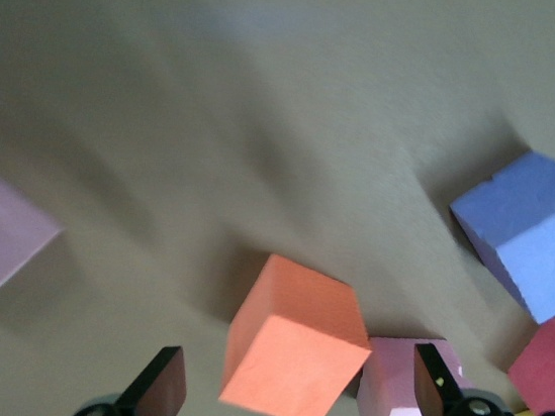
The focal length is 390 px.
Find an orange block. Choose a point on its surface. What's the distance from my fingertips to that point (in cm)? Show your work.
Where the fingertips would meet: at (300, 349), depth ~ 16.4 cm
Orange block: at (293, 341), depth ~ 19.6 cm
Ahead = object depth - fingertip depth = 19.6 - 16.4 = 3.2 cm
Right of the fingertips ~ -0.5 cm
Down from the fingertips ~ 0.8 cm
Straight-line distance = sqrt(ahead**2 + right**2 + down**2) = sqrt(3.2**2 + (-0.5)**2 + 0.8**2) = 3.3 cm
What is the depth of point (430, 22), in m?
0.200
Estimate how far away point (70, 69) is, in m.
0.189
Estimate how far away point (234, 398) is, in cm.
20.6
